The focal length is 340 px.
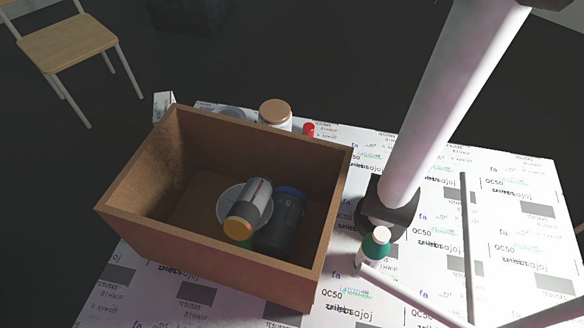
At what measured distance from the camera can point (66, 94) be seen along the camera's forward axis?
6.349 feet

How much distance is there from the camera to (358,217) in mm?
751

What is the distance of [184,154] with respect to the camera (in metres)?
0.77

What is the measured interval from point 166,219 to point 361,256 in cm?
44.0

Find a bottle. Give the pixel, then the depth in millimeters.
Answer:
[373, 248], 612 millimeters

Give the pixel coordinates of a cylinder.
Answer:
(308, 129)

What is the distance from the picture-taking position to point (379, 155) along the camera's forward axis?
0.90 meters

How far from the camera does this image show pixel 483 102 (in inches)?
92.53

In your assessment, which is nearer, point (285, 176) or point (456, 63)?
point (456, 63)

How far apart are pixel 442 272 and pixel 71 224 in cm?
182.7

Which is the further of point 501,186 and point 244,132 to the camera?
point 501,186

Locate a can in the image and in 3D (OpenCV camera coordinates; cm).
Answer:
[248,208], at (-7.3, 7.4, 56.1)

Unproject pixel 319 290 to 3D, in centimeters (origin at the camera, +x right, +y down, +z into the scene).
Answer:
(5.7, 26.0, 69.2)

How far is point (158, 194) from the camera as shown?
27.92 inches

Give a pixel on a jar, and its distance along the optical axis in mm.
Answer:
(281, 224), 647 mm

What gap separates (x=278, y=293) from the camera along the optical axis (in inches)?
24.01

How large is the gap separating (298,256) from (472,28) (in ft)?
1.79

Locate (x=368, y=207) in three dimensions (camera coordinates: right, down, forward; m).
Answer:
(0.153, 0.087, 0.675)

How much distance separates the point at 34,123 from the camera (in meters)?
2.19

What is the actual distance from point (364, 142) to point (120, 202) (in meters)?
0.61

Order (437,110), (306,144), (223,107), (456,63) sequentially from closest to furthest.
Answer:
(456,63) → (437,110) → (306,144) → (223,107)
